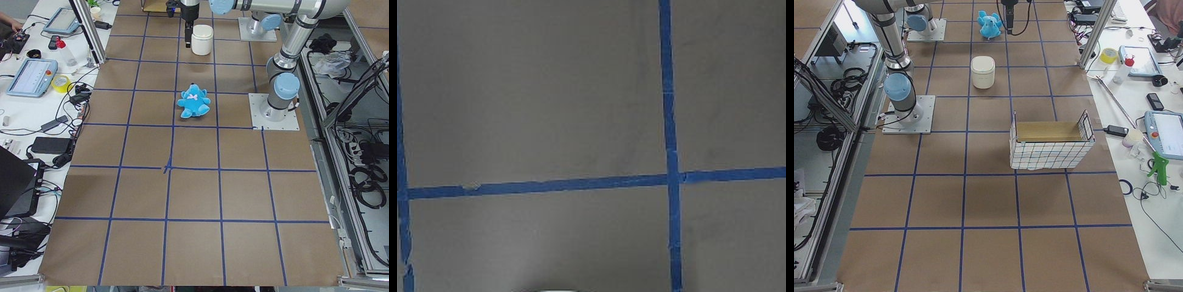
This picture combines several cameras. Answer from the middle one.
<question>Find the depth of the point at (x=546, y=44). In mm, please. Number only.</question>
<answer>499</answer>
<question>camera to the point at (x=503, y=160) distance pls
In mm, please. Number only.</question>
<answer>502</answer>
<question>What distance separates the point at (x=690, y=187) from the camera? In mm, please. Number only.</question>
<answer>507</answer>
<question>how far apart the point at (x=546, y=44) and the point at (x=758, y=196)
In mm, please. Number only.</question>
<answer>234</answer>
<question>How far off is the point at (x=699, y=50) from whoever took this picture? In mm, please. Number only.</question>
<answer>503</answer>
